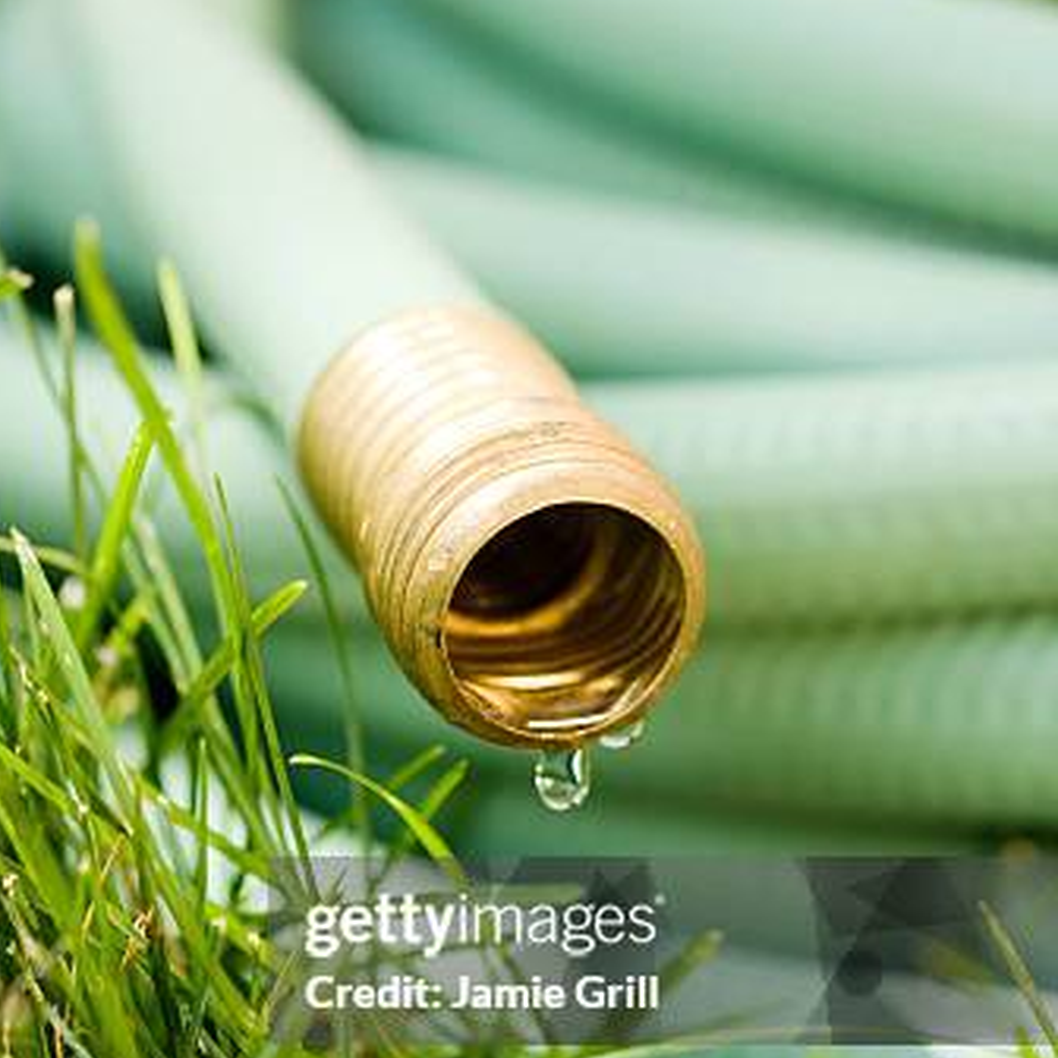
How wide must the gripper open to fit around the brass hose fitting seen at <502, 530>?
I'd say 0.029 metres.
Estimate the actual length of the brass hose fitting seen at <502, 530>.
It's 0.045 metres long.
